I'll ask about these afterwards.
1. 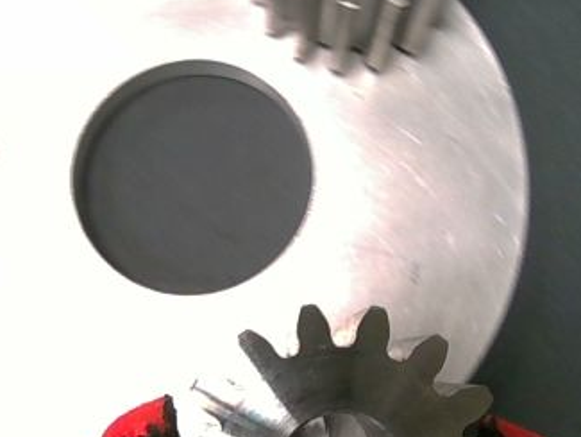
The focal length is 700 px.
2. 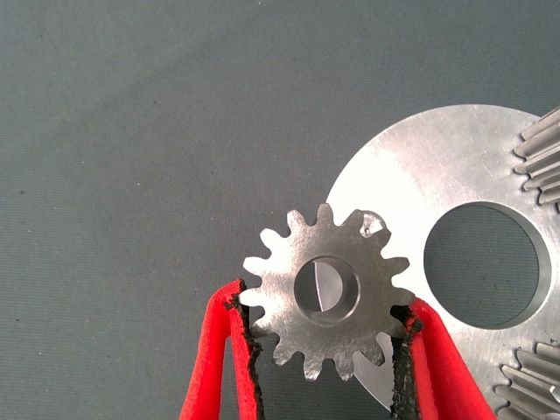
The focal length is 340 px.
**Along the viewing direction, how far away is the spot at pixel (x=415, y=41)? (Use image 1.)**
0.139 meters.

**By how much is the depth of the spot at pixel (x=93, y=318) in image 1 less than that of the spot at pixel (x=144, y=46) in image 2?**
0.030 meters.

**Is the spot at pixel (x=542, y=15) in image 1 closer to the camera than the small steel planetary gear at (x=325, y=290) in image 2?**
No.

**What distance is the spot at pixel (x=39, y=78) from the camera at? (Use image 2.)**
0.161 meters.

